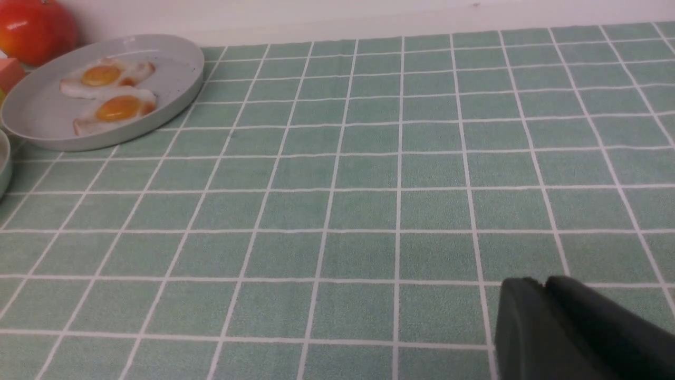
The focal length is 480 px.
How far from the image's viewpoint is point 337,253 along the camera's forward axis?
0.993ft

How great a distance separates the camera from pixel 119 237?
333 mm

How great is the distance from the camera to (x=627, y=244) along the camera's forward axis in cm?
28.5

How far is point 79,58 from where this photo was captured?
0.513 m

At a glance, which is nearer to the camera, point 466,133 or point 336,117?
point 466,133

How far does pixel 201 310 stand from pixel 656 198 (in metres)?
0.293

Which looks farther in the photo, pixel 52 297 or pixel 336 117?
pixel 336 117

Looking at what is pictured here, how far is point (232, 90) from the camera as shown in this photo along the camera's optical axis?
0.462m

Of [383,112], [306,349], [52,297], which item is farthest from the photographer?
[383,112]

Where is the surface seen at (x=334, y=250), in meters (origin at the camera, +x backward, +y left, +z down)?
(-0.304, 0.008, 0.033)

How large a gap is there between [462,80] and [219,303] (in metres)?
0.289

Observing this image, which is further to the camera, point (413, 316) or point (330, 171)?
point (330, 171)

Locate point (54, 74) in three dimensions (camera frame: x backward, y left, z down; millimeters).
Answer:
(-495, 302, -128)

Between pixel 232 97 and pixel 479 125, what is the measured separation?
0.746ft

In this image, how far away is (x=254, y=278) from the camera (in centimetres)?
29.5

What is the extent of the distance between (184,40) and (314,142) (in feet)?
0.731

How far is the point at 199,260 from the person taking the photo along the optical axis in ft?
1.017

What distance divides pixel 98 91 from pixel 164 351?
12.18 inches

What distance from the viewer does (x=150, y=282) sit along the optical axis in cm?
30.1

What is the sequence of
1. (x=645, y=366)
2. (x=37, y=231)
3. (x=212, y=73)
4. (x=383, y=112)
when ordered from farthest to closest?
(x=212, y=73), (x=383, y=112), (x=37, y=231), (x=645, y=366)

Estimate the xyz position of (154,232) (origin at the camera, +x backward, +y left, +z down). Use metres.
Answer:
(-0.333, 0.134, 0.023)

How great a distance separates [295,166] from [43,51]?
1.119 ft

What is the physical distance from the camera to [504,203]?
0.319 m
